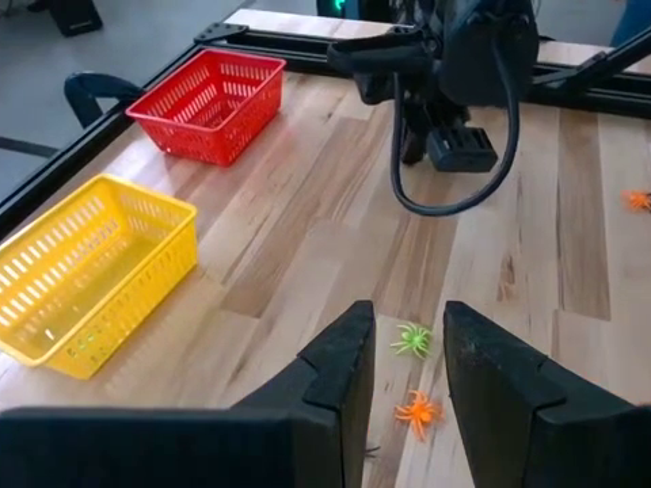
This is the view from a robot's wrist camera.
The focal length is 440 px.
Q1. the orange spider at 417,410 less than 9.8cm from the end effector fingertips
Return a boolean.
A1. false

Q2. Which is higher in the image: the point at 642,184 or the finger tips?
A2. the point at 642,184

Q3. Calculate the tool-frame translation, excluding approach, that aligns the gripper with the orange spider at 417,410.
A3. 1.9cm right / 15.0cm down

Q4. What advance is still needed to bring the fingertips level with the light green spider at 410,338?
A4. 19.4cm

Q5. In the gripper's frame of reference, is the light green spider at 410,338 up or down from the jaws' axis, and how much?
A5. 12.3cm down

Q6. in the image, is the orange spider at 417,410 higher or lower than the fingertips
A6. lower

